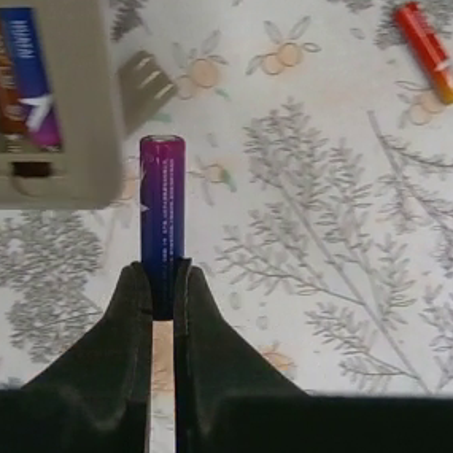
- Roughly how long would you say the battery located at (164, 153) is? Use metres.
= 0.040
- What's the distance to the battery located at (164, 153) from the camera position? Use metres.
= 0.135
